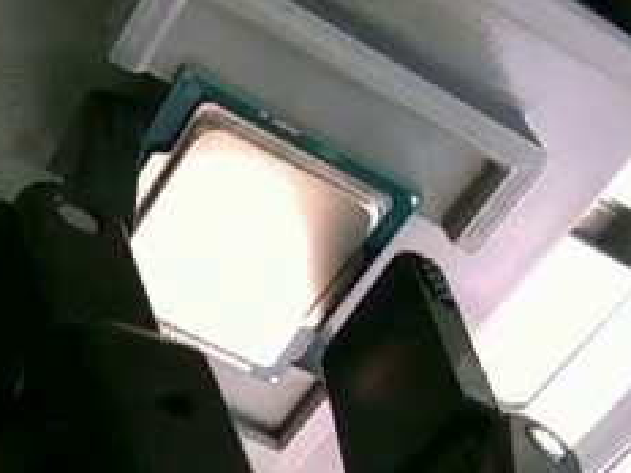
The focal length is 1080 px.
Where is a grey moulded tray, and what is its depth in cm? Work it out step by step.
Position in the image: (216, 14)
Endpoints: (312, 133), (368, 25)
Span in the image = sqrt((368 - 312)**2 + (133 - 25)**2) = 122 px
True span ~ 1.5 cm
Distance = focal length * true span / span in the image = 1080 * 1.5 / 122 = 13.3 cm
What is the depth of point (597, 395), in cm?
18.8
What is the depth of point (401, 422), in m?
0.134
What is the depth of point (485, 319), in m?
0.172
